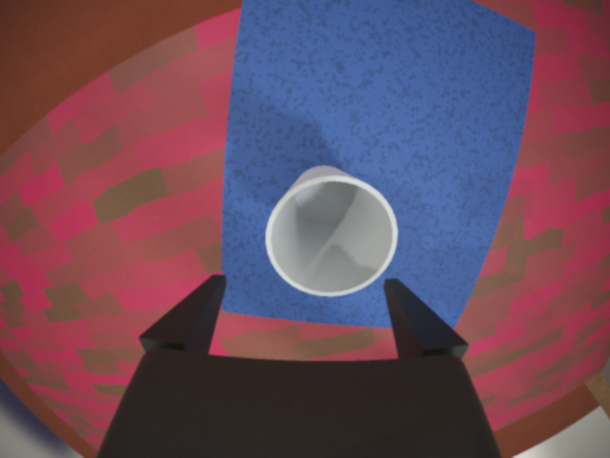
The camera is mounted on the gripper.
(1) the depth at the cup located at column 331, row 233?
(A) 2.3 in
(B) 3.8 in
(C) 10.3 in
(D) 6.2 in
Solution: C
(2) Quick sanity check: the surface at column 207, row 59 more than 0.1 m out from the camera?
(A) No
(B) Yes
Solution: B
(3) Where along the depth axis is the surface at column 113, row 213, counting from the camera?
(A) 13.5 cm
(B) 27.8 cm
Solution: B
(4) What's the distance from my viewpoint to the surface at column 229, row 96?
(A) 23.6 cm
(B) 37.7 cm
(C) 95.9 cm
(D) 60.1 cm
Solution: A
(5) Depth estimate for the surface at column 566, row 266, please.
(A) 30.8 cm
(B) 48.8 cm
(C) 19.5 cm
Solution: A
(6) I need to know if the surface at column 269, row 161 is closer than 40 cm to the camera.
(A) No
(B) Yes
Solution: B
